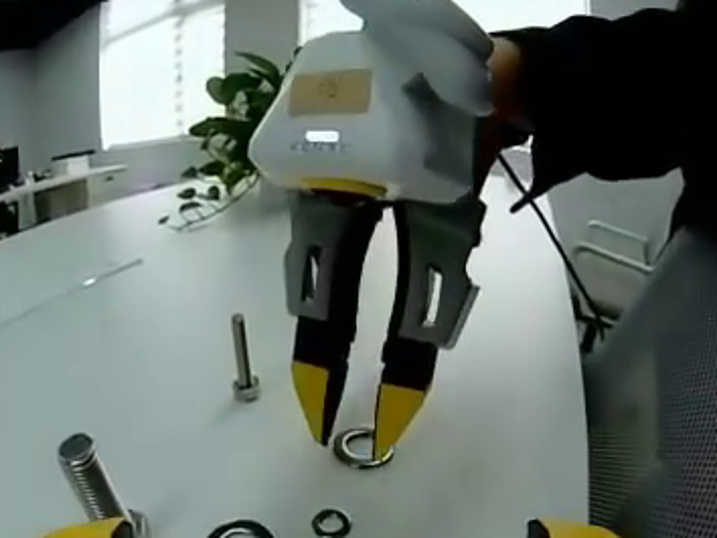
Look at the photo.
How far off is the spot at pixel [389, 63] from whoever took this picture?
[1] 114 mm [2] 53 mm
[1] 114 mm
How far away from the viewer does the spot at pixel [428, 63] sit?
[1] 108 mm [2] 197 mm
[1] 108 mm
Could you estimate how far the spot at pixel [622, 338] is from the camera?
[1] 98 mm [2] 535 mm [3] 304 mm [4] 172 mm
[3] 304 mm
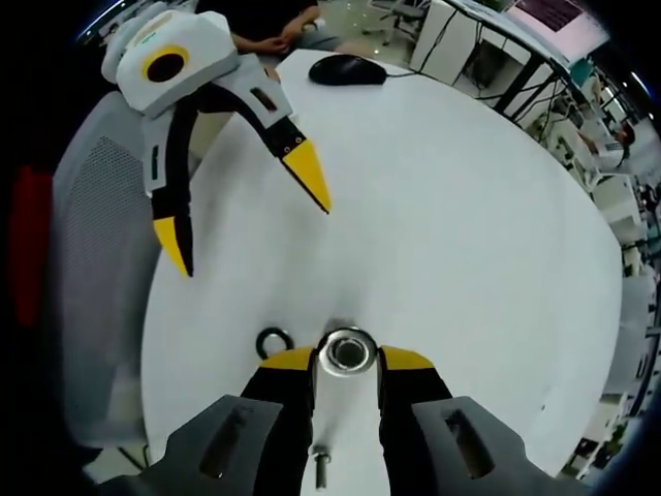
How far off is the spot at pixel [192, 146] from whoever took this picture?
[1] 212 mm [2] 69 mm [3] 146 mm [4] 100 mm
[1] 212 mm
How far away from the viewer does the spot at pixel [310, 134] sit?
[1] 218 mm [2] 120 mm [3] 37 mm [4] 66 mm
[1] 218 mm
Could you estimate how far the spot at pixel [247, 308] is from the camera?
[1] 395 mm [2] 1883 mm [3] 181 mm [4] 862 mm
[3] 181 mm
